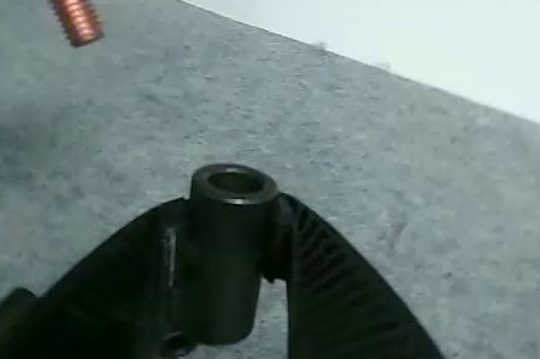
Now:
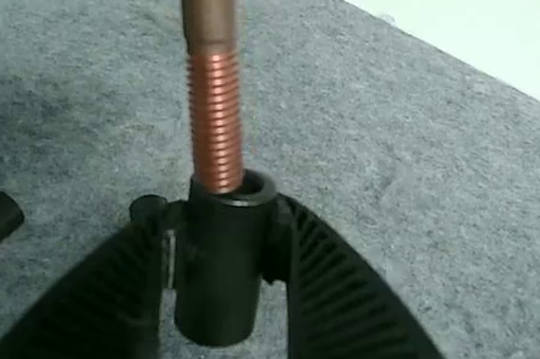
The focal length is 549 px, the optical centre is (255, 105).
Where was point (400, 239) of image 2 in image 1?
[419, 286]
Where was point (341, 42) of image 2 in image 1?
[340, 95]
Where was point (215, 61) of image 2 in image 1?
moved
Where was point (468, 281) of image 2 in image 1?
[493, 321]
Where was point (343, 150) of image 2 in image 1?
[353, 202]
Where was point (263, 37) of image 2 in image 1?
[263, 101]
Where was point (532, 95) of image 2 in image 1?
[537, 122]
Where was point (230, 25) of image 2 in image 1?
moved
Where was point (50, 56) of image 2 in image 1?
[60, 148]
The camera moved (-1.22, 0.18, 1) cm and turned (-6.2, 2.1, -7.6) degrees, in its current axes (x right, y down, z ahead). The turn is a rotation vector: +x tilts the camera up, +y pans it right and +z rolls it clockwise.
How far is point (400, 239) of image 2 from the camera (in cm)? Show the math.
Match in image 1: (419, 286)
Lens distortion: small
Corrected for the turn = (419, 286) rotated by (6.2, -2.1, 7.6) degrees = (372, 239)
Disparity in x = 372 - 400 = -28 px
Pixels from centre = 372 - 255 = 117 px
Depth = (focal length * move right - pixels from centre * move ahead) / disparity = (549 * (-1.22) - 117 * 1) / (-28) = (-669.78 - 117) / (-28) = -786.78 / (-28) = 28.1 cm
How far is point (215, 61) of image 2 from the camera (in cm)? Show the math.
Match in image 1: it moved, so can't triangulate
Depth by eye ~ 10.8 cm
